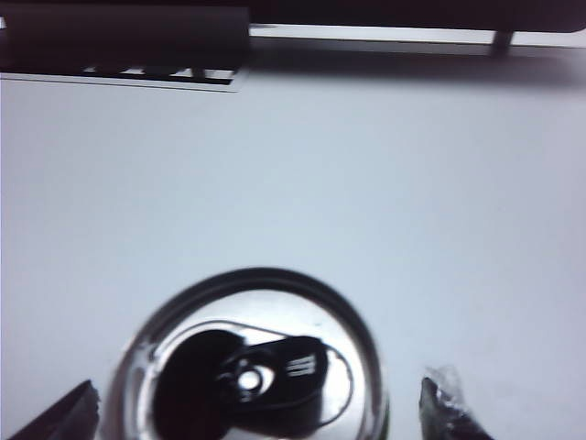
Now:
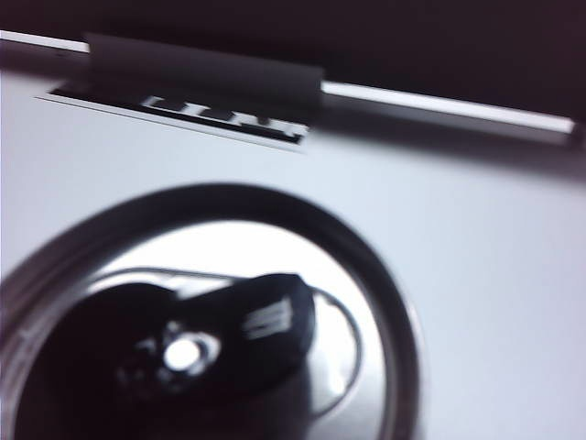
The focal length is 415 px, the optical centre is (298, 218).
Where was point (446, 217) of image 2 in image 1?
[376, 131]
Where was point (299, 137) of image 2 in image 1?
[232, 80]
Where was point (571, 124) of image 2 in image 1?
[493, 35]
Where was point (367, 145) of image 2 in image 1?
[297, 78]
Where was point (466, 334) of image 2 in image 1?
[398, 225]
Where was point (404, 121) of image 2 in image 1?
[333, 52]
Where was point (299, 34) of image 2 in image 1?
out of view
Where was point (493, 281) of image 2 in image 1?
[422, 178]
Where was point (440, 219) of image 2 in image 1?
[371, 133]
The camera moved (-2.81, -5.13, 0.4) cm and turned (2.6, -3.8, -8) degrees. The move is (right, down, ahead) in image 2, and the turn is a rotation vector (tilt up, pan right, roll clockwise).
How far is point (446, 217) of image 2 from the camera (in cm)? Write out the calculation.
Match in image 1: (376, 131)
Lens distortion: small
Without the rotation = (376, 131) rotated by (-2.6, 3.8, 8) degrees = (414, 163)
Parallax in y = 163 - 217 = -54 px
Pixels from centre = 163 - 218 = -55 px
Depth = (focal length * move down - pixels from centre * move ahead) / parallax = (415 * (-5.13) - (-55) * 0.4) / (-54) = (-2128.95 - (-22)) / (-54) = -2106.95 / (-54) = 39.0 cm
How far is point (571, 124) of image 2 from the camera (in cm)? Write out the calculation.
Match in image 1: (493, 35)
Lens distortion: small
Without the rotation = (493, 35) rotated by (-2.6, 3.8, 8) degrees = (547, 82)
Parallax in y = 82 - 124 = -42 px
Pixels from centre = 82 - 218 = -136 px
Depth = (focal length * move down - pixels from centre * move ahead) / parallax = (415 * (-5.13) - (-136) * 0.4) / (-42) = (-2128.95 - (-54.4)) / (-42) = -2074.55 / (-42) = 49.4 cm
